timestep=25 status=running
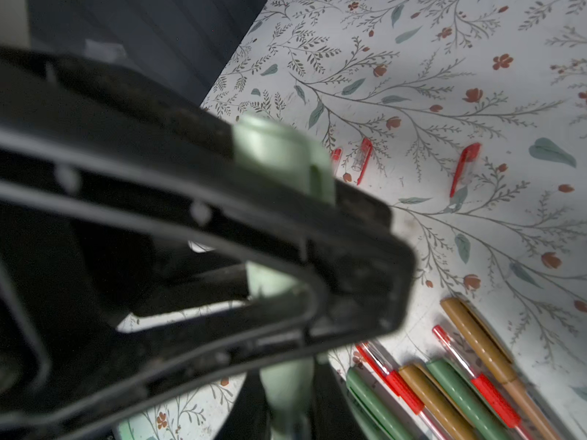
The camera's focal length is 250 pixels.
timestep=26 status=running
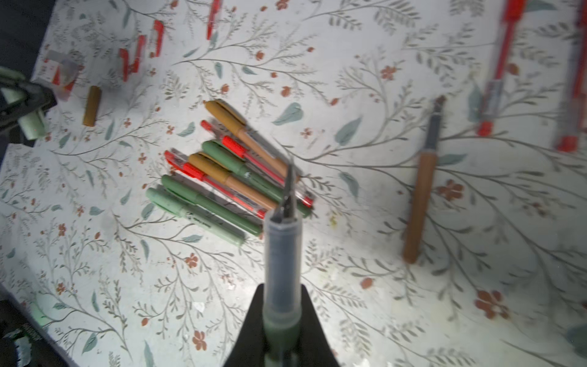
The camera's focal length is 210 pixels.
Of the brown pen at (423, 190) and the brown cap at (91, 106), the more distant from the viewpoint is the brown cap.
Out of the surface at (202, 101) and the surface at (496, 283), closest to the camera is the surface at (496, 283).
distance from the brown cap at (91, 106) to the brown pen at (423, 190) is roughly 439 millimetres
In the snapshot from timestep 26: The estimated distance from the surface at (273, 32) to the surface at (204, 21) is 105 millimetres.
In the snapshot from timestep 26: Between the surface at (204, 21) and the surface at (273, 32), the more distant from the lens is the surface at (204, 21).
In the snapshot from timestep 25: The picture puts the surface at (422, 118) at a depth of 256 millimetres.
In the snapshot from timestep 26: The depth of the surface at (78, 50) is 357 millimetres.
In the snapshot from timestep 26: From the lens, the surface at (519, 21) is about 157 millimetres away.
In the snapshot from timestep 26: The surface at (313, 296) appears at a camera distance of 180 millimetres.
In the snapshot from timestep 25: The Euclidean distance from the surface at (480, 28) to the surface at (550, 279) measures 242 millimetres.
